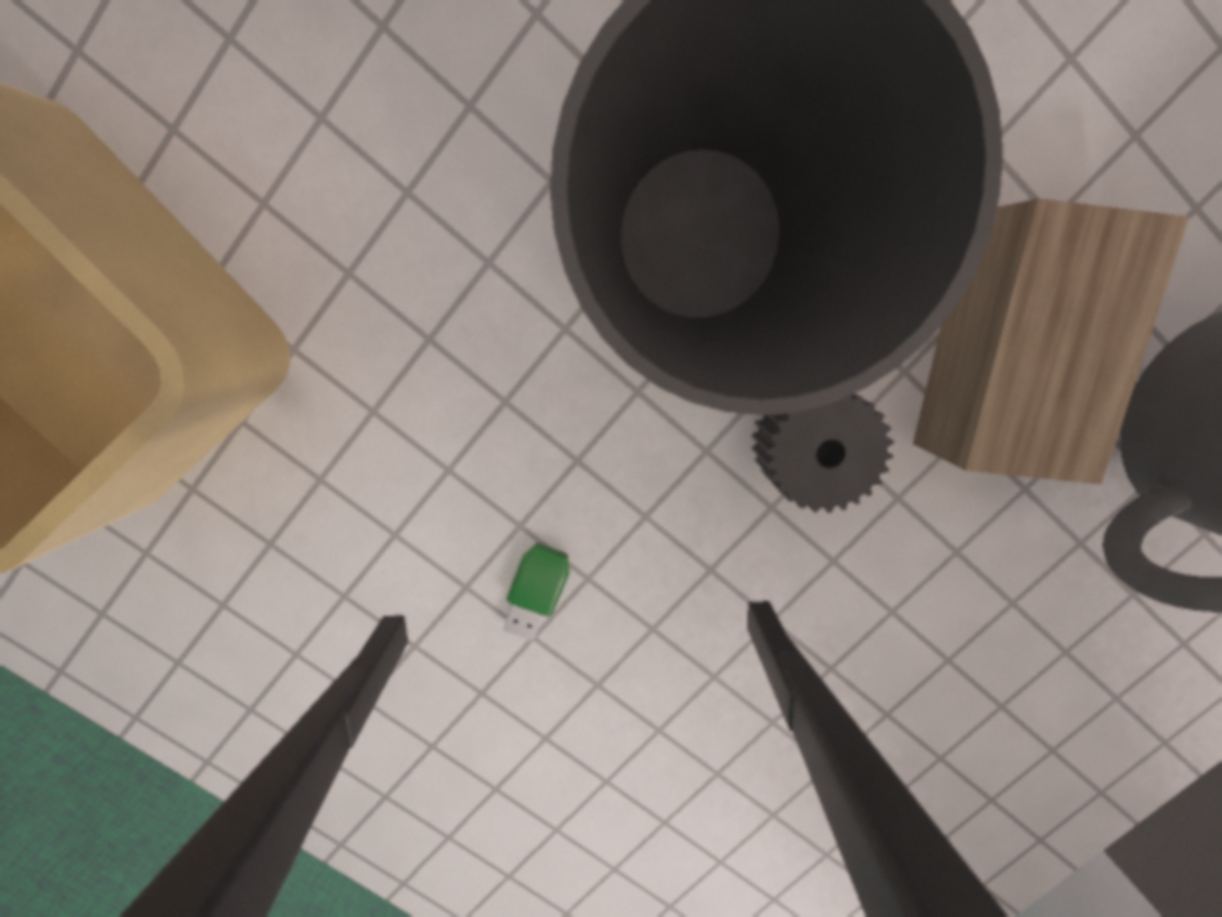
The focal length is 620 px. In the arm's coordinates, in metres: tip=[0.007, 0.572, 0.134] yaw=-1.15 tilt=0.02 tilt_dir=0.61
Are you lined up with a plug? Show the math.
Plug: at (535, 589)
Where the gripper would land: (584, 535)
Gap right in the image ≈ -0.018 m
Gap up in the image ≈ -0.017 m
Image right, in the arm's axes = (cos(yaw), sin(yaw)) = (cos(-1.15), sin(-1.15)) = (0.408, -0.913)
Image up, in the arm's axes = (-sin(yaw), cos(yaw)) = (0.913, 0.408)
Move = gap right × image right + gap up × image up = -0.018 × (0.408, -0.913) + (-0.017) × (0.913, 0.408) = (-0.023, 0.009) m
New position = tip + move = (0.007, 0.572) + (-0.023, 0.009) = (-0.016, 0.581) m
Length of the move = √((-0.023)² + 0.009²) = 0.025 m
Lined up (within 0.02 m)? 0.025 ≥ 0.02, so no
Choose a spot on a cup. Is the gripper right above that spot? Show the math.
Cup: at (774, 191)
Where the gripper would land: (584, 535)
Gap right in the image ≈ 0.064 m
Gap up in the image ≈ 0.113 m
Image right, in the arm's axes = (cos(yaw), sin(yaw)) = (cos(-1.15), sin(-1.15)) = (0.408, -0.913)
Image up, in the arm's axes = (-sin(yaw), cos(yaw)) = (0.913, 0.408)
Move = gap right × image right + gap up × image up = 0.064 × (0.408, -0.913) + 0.113 × (0.913, 0.408) = (0.129, -0.012) m
New position = tip + move = (0.007, 0.572) + (0.129, -0.012) = (0.136, 0.560) m
Length of the move = √(0.129² + (-0.012)²) = 0.130 m
Lined up (within 0.02 m)? 0.130 ≥ 0.02, so no
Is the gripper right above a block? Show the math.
Block: at (1049, 341)
Where the gripper would land: (584, 535)
Gap right in the image ≈ 0.136 m
Gap up in the image ≈ 0.067 m
Image right, in the arm's axes = (cos(yaw), sin(yaw)) = (cos(-1.15), sin(-1.15)) = (0.408, -0.913)
Image up, in the arm's axes = (-sin(yaw), cos(yaw)) = (0.913, 0.408)
Move = gap right × image right + gap up × image up = 0.136 × (0.408, -0.913) + 0.067 × (0.913, 0.408) = (0.117, -0.097) m
New position = tip + move = (0.007, 0.572) + (0.117, -0.097) = (0.124, 0.475) m
Length of the move = √(0.117² + (-0.097)²) = 0.152 m
Lined up (within 0.02 m)? 0.152 ≥ 0.02, so no
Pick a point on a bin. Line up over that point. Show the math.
Bin: at (88, 354)
Where the gripper would land: (584, 535)
Gap right in the image ≈ -0.160 m
Gap up in the image ≈ 0.071 m
Image right, in the arm's axes = (cos(yaw), sin(yaw)) = (cos(-1.15), sin(-1.15)) = (0.408, -0.913)
Image up, in the arm's axes = (-sin(yaw), cos(yaw)) = (0.913, 0.408)
Move = gap right × image right + gap up × image up = -0.160 × (0.408, -0.913) + 0.071 × (0.913, 0.408) = (0.000, 0.175) m
New position = tip + move = (0.007, 0.572) + (0.000, 0.175) = (0.007, 0.747) m
Length of the move = √(0.000² + 0.175²) = 0.175 m
Lined up before the move (within 0.02 m)? 0.175 ≥ 0.02, so no
